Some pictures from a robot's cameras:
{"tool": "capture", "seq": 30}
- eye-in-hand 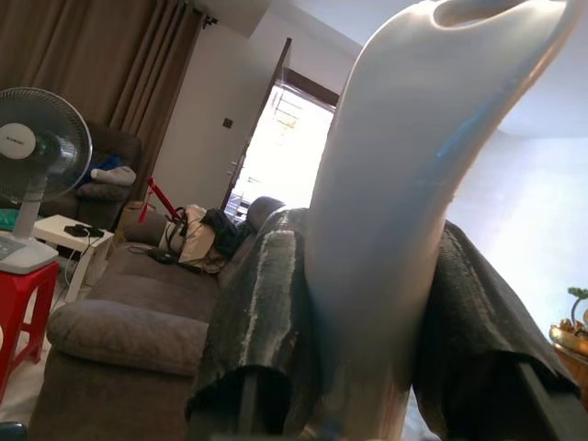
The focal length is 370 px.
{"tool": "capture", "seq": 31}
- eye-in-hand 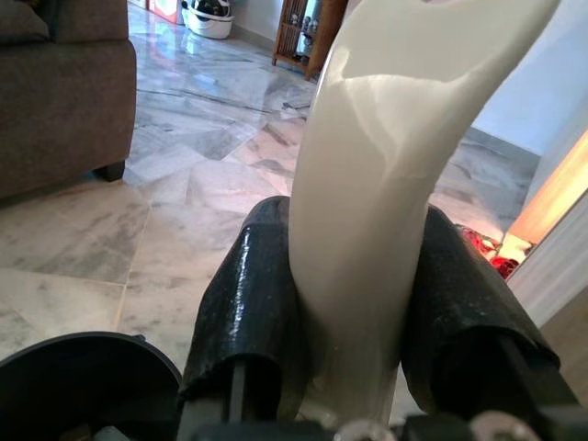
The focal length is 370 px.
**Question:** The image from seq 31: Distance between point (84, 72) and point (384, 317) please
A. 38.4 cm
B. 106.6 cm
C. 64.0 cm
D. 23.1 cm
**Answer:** B

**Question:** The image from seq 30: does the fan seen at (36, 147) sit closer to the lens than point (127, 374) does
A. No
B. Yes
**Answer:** A

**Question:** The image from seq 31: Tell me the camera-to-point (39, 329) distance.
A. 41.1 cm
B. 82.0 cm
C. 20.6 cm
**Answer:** B

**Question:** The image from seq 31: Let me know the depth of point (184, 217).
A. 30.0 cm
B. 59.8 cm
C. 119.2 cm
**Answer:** C

